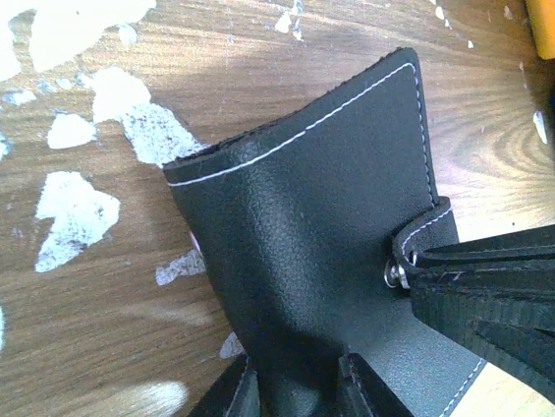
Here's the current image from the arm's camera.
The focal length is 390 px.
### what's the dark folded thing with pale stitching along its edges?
a black leather-like wallet or case

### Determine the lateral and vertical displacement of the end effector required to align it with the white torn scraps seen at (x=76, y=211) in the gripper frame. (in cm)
4.1 left, then 4.6 up

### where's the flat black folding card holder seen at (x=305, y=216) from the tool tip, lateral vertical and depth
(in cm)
0.1 right, then 4.2 up, then 0.3 forward

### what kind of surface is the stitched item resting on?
a brown wooden surface with whitish patches

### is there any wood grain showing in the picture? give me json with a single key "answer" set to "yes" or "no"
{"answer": "yes"}

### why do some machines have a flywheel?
it stores spinning energy so the machine keeps turning smoothly.

